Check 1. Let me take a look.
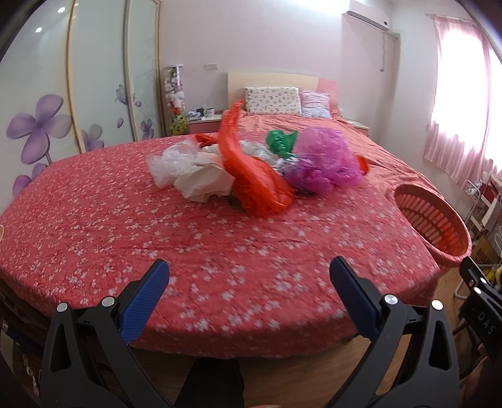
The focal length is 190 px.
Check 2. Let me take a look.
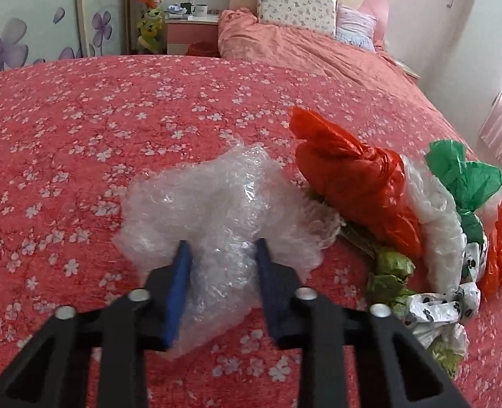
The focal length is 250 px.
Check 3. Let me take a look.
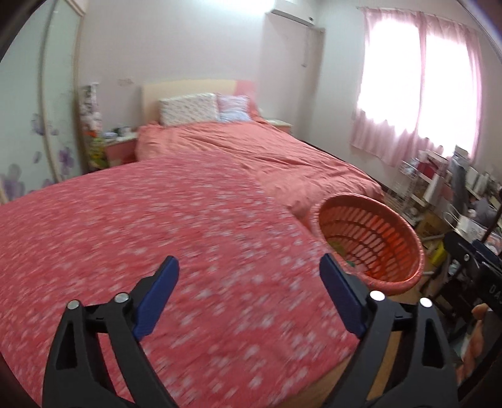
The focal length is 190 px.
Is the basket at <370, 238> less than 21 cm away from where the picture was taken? no
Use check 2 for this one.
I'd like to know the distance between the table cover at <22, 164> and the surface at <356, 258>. The real-world distance between the table cover at <22, 164> and the surface at <356, 258> is approximately 26.6 cm.
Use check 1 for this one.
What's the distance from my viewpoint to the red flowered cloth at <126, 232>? From where the picture was taken, the red flowered cloth at <126, 232> is about 22.8 cm away.
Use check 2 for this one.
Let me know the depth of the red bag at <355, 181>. Relative to the camera, the red bag at <355, 181> sits at a depth of 13.2 cm.
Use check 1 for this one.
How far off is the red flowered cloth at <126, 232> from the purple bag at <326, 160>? The distance separating the purple bag at <326, 160> and the red flowered cloth at <126, 232> is roughly 32.4 cm.
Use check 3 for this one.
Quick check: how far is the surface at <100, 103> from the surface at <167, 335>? In the real scene, the surface at <100, 103> and the surface at <167, 335> are separated by 256.9 cm, point to point.
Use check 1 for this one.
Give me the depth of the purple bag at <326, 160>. Along the camera's viewing axis, the purple bag at <326, 160> is 29.3 cm out.
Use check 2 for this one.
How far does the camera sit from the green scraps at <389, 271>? The green scraps at <389, 271> has a depth from the camera of 13.5 cm.
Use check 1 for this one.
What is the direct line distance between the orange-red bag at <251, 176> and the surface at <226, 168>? distance from the orange-red bag at <251, 176> to the surface at <226, 168> is roughly 3.2 cm
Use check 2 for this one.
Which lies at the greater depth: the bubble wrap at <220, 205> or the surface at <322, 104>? Ranking the bubble wrap at <220, 205> and the surface at <322, 104> by depth, the farther comes out as the surface at <322, 104>.
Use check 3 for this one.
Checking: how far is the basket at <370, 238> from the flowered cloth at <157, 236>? The distance from the basket at <370, 238> to the flowered cloth at <157, 236> is 51.9 cm.
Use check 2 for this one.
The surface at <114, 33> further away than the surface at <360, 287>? yes
